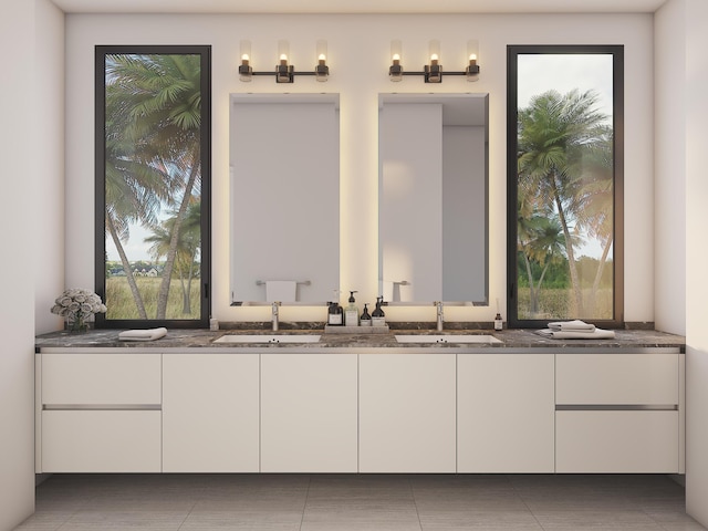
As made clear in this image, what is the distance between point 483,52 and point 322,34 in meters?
1.05

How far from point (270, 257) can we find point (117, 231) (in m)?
1.02

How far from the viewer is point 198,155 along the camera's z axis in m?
3.52

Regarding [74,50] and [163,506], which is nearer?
[163,506]

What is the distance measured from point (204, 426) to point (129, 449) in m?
0.41

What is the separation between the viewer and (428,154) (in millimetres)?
3447

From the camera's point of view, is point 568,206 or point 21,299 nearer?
point 21,299

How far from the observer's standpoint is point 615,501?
3.00 m

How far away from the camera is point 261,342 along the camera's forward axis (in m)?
2.96

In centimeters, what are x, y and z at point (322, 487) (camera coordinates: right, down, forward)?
(-18, 129, 315)

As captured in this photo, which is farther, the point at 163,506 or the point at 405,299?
the point at 405,299

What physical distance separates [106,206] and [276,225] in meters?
1.12

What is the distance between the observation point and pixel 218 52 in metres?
3.52

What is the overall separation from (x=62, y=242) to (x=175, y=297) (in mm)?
797

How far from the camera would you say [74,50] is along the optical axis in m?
3.52

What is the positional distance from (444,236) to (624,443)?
1.53 metres

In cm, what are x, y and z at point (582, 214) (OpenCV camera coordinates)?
(148, -33, 352)

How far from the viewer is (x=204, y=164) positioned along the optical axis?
3.51 m

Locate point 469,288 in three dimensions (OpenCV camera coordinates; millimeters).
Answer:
(741, 145, 3480)

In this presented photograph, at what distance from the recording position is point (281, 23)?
138 inches

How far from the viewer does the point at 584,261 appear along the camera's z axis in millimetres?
3518
